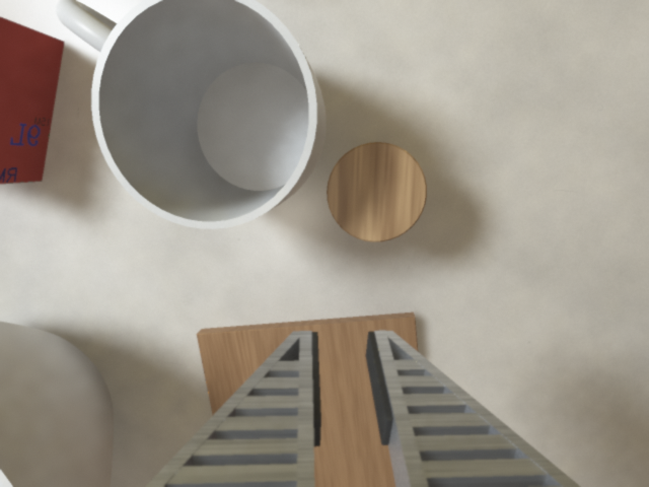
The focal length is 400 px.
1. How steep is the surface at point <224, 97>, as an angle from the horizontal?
0°
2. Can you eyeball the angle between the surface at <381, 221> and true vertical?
90°
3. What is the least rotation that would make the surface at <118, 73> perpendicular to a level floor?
0°
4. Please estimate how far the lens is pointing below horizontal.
77°
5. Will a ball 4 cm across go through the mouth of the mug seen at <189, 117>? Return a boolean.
true
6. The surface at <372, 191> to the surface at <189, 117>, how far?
10 cm
